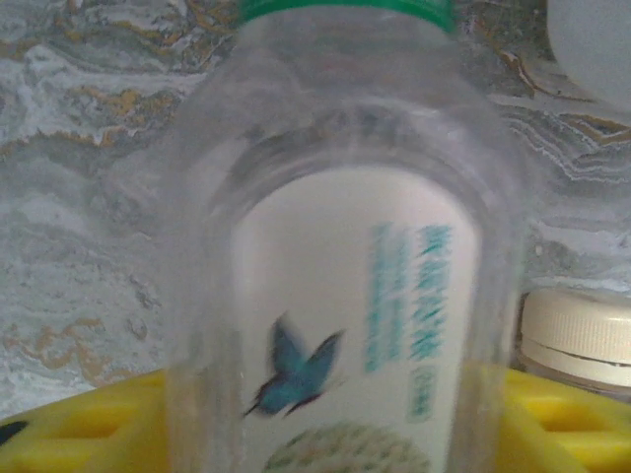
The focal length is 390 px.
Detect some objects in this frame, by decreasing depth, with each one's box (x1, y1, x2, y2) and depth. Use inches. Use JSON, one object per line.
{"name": "white plastic object", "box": [520, 289, 631, 399], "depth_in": 3.6}
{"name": "white plastic object", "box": [547, 0, 631, 110], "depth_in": 3.0}

